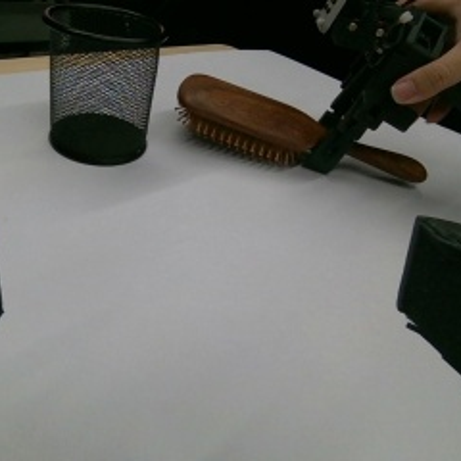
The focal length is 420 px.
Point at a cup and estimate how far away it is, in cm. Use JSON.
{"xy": [108, 39], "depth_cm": 26.8}
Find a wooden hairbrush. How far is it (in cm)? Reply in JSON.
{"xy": [239, 120], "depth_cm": 36.4}
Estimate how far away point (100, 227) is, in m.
0.276
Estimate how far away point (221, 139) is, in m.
0.379
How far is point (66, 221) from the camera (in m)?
0.274
